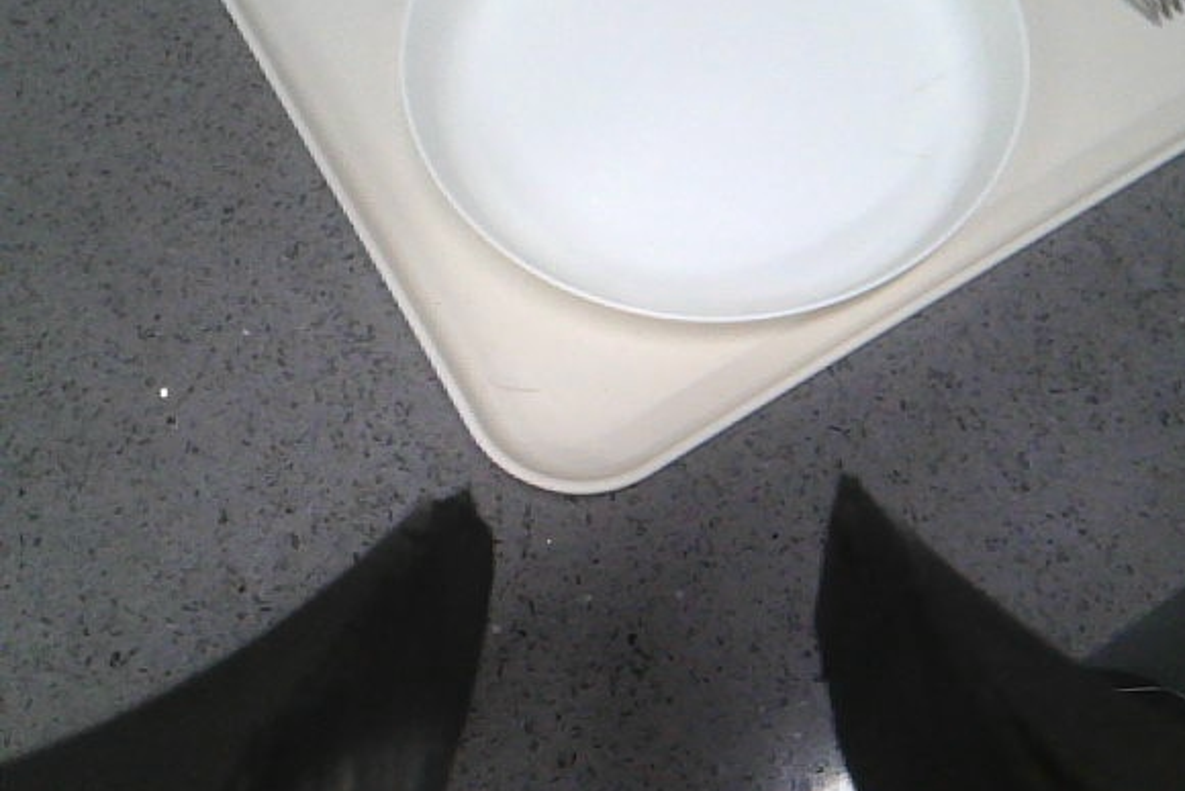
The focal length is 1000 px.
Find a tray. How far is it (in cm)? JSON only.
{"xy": [583, 397], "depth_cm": 27.6}
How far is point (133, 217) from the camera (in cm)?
30.2
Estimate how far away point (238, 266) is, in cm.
29.5
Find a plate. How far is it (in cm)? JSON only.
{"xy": [701, 107], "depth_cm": 31.1}
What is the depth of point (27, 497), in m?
0.268
